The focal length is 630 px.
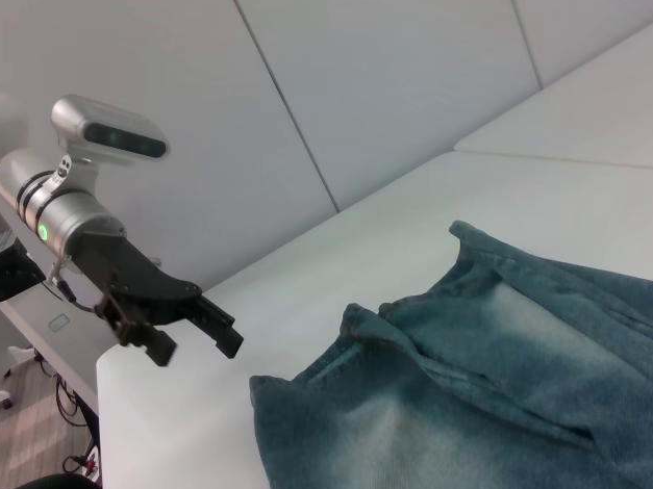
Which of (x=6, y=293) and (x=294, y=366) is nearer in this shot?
(x=294, y=366)

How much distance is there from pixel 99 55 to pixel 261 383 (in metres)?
0.489

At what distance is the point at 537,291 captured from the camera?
485mm

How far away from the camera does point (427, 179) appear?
0.900m

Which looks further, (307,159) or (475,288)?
(307,159)

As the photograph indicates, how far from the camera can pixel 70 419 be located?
8.065 feet

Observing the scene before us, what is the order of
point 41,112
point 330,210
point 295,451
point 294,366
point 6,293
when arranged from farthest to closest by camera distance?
point 6,293 → point 330,210 → point 41,112 → point 294,366 → point 295,451

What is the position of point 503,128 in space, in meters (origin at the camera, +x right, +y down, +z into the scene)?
(0.265, -0.174, 0.945)

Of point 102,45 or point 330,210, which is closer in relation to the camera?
point 102,45

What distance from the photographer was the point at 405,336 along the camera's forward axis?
509 millimetres

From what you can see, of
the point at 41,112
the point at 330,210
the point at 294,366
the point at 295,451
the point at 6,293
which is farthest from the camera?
the point at 6,293

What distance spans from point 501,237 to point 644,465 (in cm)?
33.7

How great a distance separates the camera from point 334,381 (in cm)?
52.4

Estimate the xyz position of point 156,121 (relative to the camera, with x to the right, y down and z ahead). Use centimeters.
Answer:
(-22.1, -16.1, 82.9)

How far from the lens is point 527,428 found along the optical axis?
378 mm

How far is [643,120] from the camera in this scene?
28.90 inches

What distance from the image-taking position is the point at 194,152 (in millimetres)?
856

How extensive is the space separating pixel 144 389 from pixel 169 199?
274mm

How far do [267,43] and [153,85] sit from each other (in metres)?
0.161

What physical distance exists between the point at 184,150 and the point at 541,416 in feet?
2.015

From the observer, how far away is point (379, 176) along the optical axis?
0.967 meters

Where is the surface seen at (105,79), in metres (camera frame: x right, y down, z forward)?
(-0.274, -0.205, 0.793)

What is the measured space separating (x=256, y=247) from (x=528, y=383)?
575 mm
